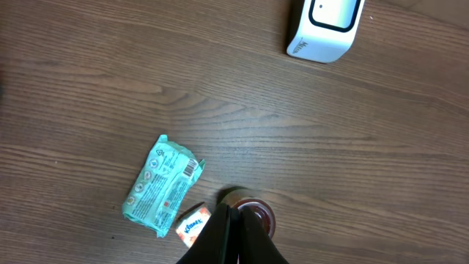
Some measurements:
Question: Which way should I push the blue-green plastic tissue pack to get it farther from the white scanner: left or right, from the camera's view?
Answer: Left.

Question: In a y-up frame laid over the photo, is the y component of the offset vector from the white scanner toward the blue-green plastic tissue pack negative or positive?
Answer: Negative.

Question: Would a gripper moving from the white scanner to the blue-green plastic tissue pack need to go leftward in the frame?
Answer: Yes.

